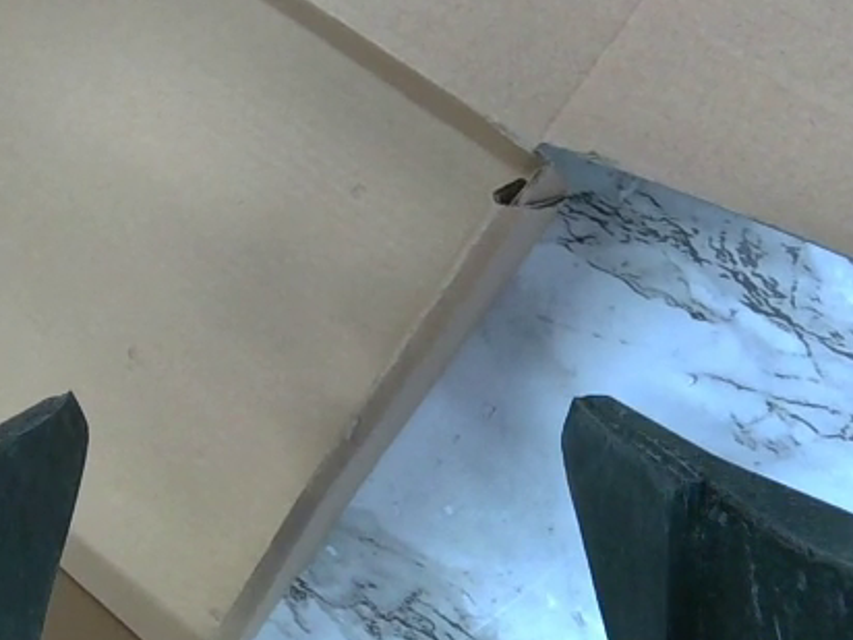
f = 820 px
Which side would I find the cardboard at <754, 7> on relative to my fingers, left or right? Right, judging by the image.
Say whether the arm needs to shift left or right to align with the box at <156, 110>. Left, judging by the image.
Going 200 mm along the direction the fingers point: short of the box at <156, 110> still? no
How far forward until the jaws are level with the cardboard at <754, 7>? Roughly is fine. About 3 cm, forward only.
